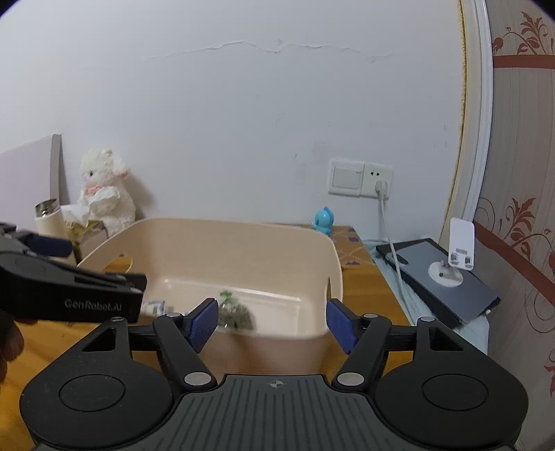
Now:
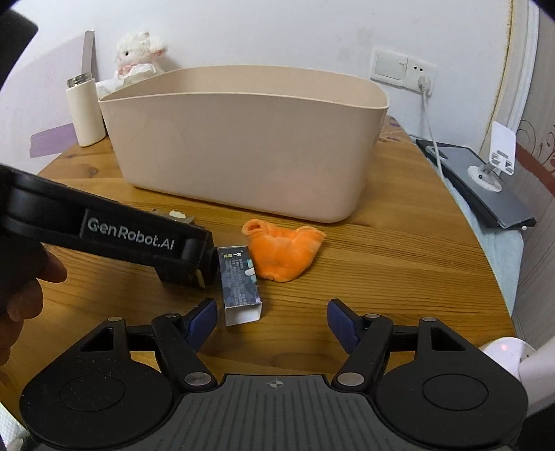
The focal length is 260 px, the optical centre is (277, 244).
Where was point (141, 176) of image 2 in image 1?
hidden
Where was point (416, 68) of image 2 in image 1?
[373, 173]
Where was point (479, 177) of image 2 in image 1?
[440, 275]
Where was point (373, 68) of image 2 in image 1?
[330, 181]
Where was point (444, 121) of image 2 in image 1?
[402, 219]
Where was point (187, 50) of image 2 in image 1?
[149, 170]
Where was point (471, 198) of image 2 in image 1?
[431, 301]
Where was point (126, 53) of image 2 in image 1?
[90, 173]
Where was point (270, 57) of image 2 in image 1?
[229, 180]
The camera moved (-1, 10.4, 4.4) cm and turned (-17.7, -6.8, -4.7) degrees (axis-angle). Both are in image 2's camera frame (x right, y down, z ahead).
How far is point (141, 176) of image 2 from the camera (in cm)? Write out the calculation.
In image 1: hidden, so can't triangulate
Depth ≈ 25.7 cm
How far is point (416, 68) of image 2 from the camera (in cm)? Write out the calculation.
In image 1: (373, 173)
Lens distortion: too large to triangulate
Depth ≈ 46.9 cm
